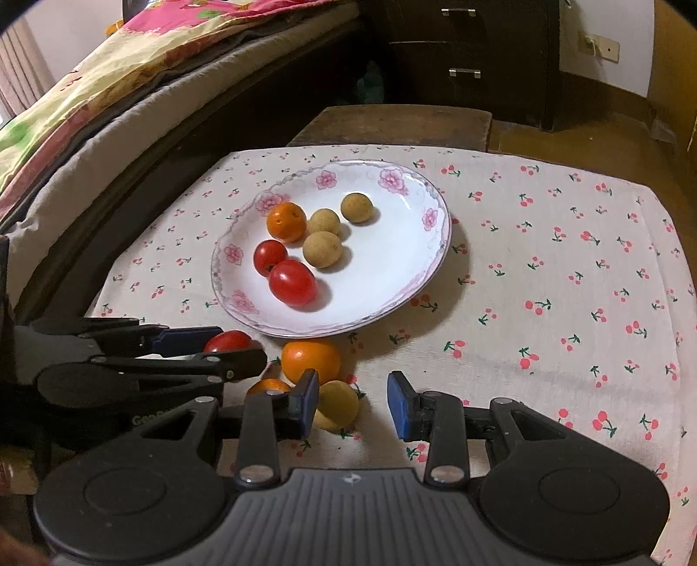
Sliding the tan longan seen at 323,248 straight sideways in the image until it meets the dresser, which direction would it travel: left or right? right
If the dresser stays put and the small orange seen at 286,223 is nudged sideways toward it, is the small orange seen at 286,223 nudged left or right? right
